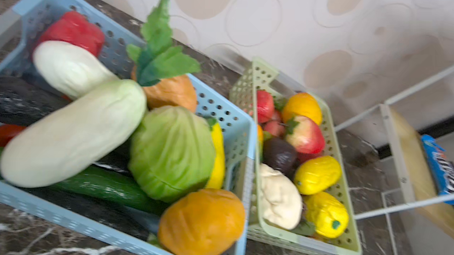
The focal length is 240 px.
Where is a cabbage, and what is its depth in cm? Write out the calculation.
Pixel: (171, 152)
Opposite edges: (130, 149), (214, 159)
Apparent size = √((214 - 130)² + (159 - 149)²) = 85 px
Real size ≈ 8.6 cm
Distance = focal length × real size / apparent size = 240 × 8.6 / 85 = 24.3 cm
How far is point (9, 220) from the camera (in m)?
0.232
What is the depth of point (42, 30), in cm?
26.9
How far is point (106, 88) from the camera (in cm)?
21.6
